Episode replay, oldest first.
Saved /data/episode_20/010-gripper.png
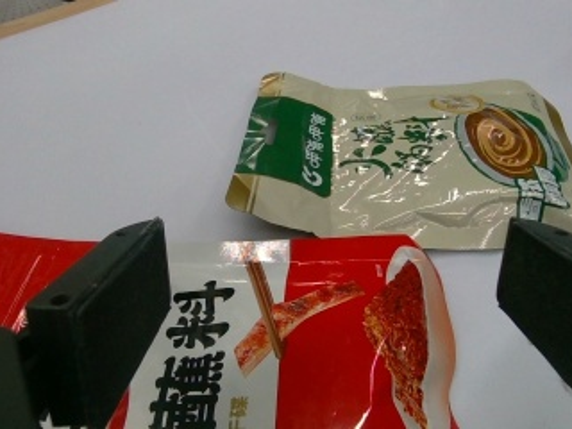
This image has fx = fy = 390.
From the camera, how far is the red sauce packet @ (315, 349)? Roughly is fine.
133 mm.
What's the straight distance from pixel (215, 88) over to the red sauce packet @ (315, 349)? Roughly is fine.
197 mm.
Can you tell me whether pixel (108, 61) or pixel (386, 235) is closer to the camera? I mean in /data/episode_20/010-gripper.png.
Pixel (386, 235).
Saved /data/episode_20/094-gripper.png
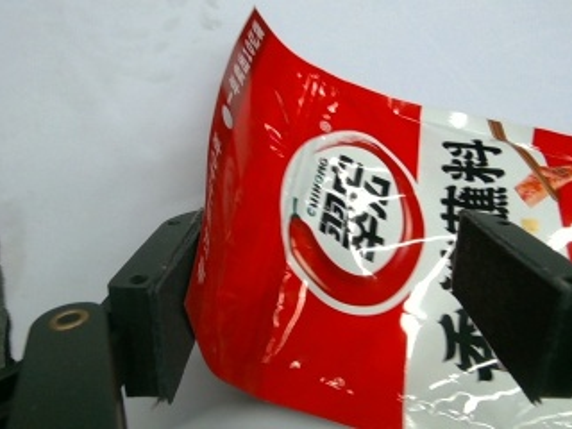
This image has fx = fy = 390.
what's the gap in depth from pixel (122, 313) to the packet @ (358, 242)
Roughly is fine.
87 mm.
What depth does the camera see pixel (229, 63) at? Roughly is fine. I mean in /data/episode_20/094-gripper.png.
177 mm.
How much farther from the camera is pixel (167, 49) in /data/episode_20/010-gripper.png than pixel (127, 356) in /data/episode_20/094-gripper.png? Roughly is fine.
232 mm.
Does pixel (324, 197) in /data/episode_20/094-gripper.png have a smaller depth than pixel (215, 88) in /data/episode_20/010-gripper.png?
Yes.
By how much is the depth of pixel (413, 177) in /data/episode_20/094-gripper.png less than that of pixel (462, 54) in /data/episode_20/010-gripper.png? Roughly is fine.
97 mm.
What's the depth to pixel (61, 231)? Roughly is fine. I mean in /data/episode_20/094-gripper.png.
146 mm.
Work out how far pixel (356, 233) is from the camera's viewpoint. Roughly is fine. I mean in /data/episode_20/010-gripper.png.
178 mm.
